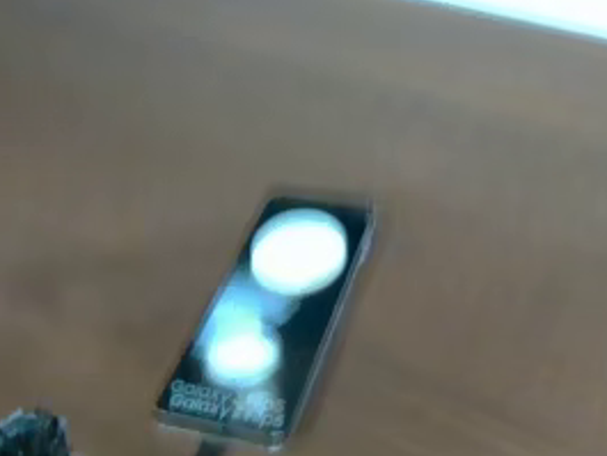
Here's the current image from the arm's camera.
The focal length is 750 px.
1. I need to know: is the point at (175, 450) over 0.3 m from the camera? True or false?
true
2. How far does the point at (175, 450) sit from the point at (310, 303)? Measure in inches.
roughly 4.0 in
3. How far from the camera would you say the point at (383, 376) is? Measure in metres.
I'd say 0.382 m.
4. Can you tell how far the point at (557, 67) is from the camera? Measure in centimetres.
I'd estimate 55.8 cm.
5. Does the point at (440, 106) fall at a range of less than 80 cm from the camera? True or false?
true
